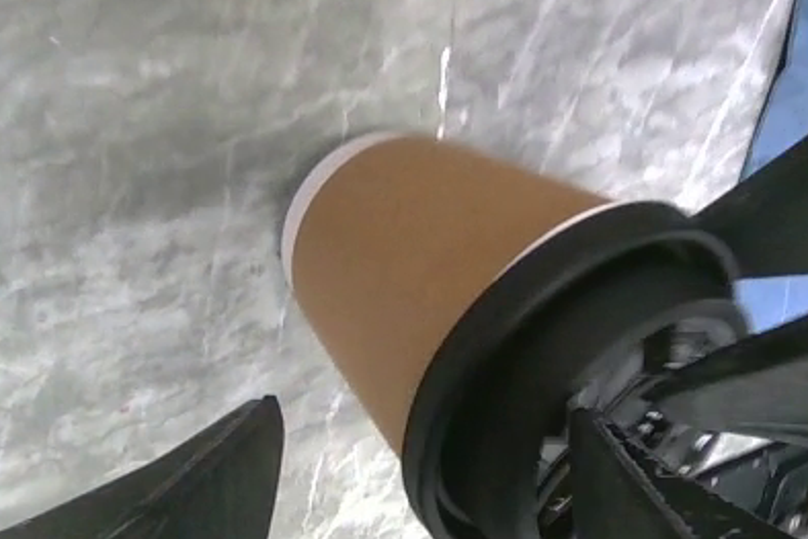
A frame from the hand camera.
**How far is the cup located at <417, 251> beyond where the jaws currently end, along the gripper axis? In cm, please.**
4.0

